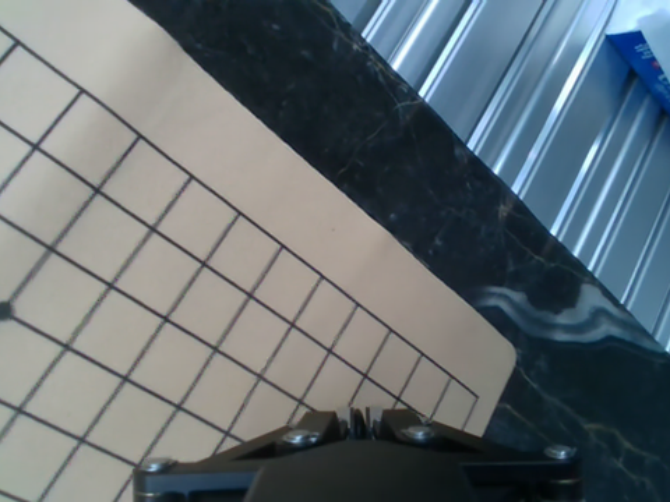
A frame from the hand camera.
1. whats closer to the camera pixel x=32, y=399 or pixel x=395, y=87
pixel x=32, y=399
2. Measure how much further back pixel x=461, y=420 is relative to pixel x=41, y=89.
10.6 cm
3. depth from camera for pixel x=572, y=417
35.8 cm
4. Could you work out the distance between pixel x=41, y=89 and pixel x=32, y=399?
9.8 cm
